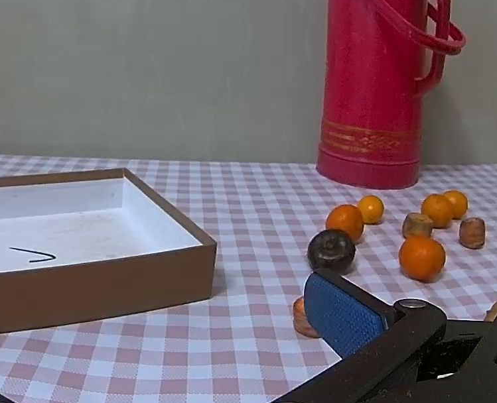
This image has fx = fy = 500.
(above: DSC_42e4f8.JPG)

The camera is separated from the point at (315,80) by 0.762 meters.
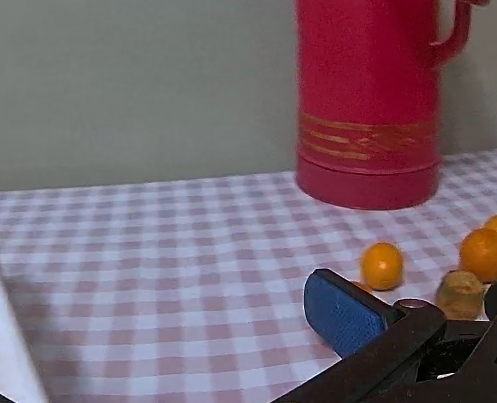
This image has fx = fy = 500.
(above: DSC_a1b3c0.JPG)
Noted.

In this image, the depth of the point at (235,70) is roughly 0.537 meters.
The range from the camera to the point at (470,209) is 0.447 meters.
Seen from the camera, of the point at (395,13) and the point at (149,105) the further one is the point at (149,105).
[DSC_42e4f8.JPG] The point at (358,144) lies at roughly 0.659 meters from the camera.
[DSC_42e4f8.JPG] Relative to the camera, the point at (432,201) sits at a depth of 0.534 meters.
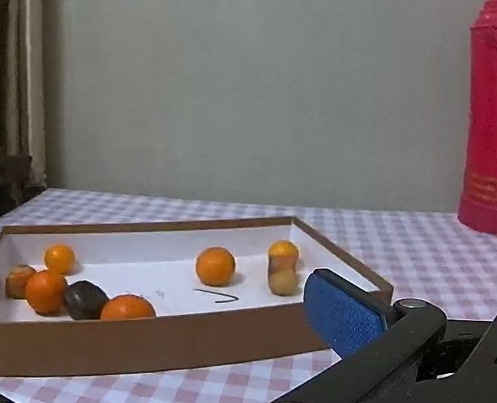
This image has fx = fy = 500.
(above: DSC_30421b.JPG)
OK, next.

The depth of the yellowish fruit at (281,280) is 0.471 meters.
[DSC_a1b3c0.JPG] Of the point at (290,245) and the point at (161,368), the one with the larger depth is the point at (290,245).
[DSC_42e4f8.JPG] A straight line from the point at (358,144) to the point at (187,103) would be 0.271 meters long.
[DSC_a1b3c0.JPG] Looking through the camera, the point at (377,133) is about 0.434 meters away.
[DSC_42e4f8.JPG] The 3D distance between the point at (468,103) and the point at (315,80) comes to 0.290 meters.
